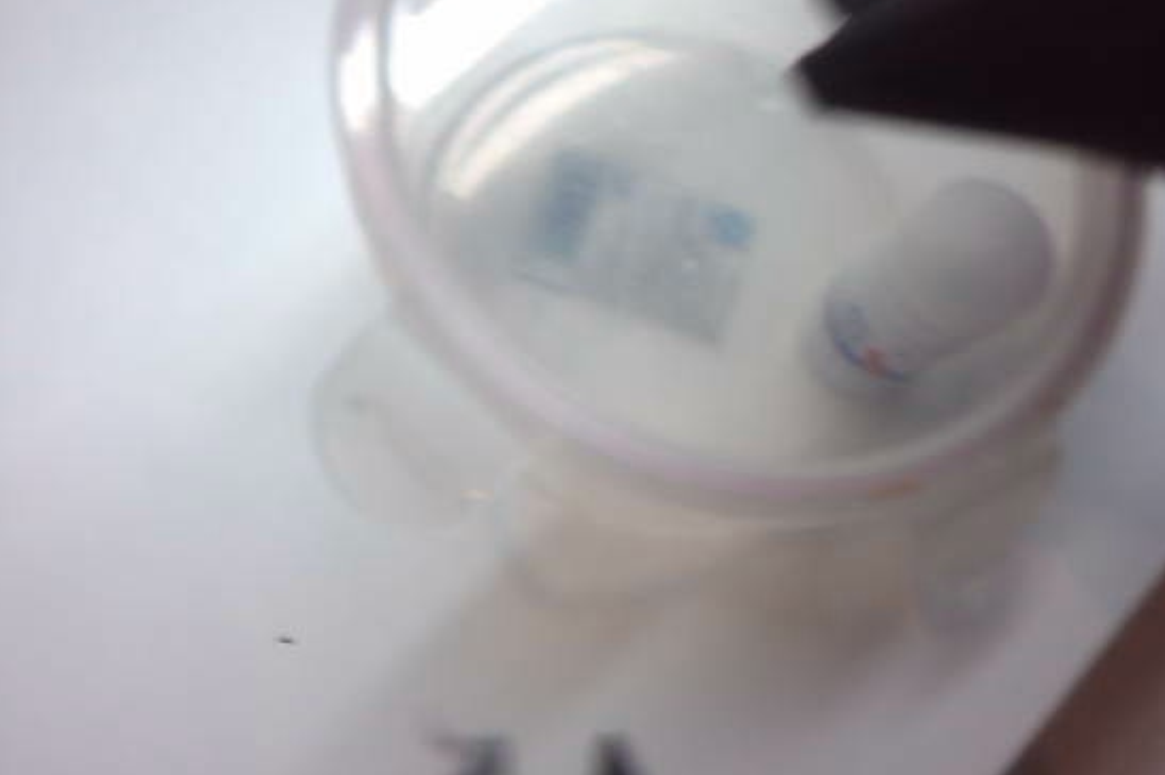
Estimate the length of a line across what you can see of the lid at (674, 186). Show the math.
True span: about 14.7 cm
Opposite edges: (356, 186), (1129, 186)
Span in pixels = 1129 - 356 = 773 px
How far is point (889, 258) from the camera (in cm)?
21.1
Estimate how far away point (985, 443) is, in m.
0.171
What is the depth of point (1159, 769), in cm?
102.5
